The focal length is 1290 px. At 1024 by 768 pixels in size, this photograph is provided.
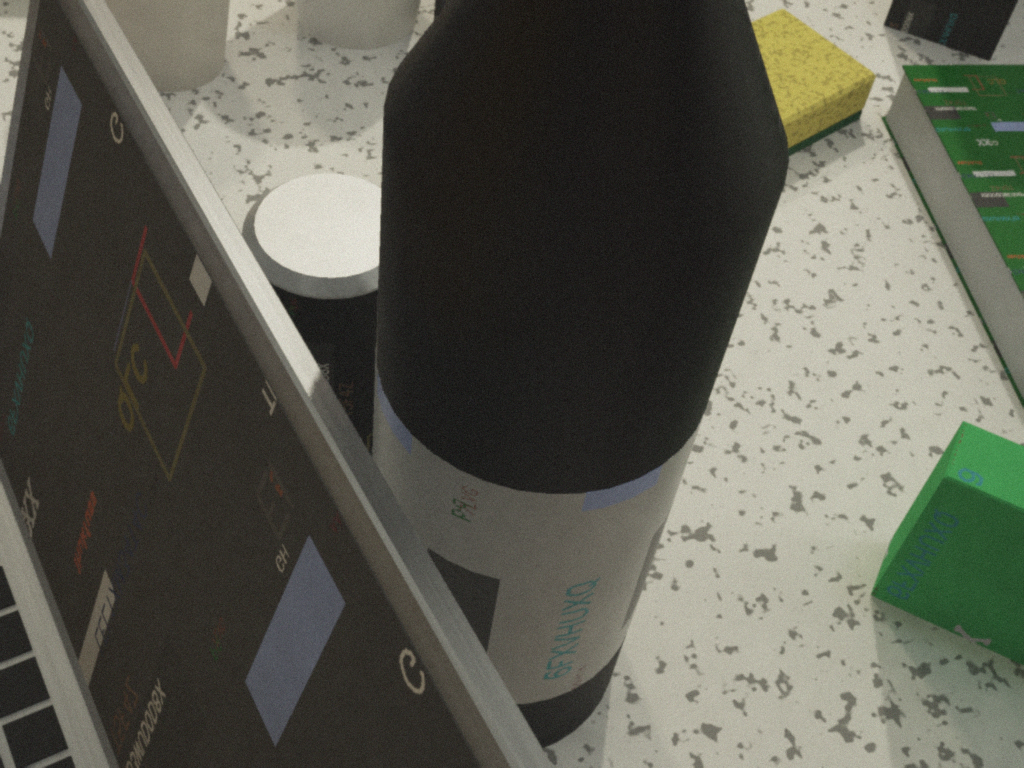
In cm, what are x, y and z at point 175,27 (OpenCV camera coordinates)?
(-15.4, -16.4, 59.3)

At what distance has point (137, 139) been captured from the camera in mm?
332

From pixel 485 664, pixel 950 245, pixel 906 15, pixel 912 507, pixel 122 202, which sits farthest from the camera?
pixel 906 15

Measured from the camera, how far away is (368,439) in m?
0.438

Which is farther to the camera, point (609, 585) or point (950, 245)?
point (950, 245)

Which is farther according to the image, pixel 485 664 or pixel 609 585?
pixel 609 585

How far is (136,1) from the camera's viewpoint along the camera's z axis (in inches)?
22.77

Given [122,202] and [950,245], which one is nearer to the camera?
[122,202]

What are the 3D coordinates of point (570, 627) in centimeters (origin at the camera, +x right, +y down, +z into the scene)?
(1.7, 6.9, 36.7)

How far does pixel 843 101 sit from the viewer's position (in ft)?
2.101

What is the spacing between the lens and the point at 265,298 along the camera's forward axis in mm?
293

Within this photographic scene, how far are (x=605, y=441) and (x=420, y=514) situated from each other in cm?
6.5

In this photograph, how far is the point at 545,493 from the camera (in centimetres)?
31.0

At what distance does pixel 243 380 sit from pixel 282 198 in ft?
0.375

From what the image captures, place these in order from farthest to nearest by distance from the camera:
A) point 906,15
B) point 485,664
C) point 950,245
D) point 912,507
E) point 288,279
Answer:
point 906,15
point 950,245
point 912,507
point 288,279
point 485,664

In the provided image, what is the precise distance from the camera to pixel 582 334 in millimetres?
266

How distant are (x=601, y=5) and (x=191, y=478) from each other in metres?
0.163

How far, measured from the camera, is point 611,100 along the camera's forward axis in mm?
238

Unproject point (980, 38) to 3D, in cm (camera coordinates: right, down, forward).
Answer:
(25.6, -18.9, 70.5)

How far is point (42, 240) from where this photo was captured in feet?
1.306

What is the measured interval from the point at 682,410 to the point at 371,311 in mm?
121

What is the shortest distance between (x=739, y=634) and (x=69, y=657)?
0.761 ft

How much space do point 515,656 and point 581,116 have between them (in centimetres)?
18.7
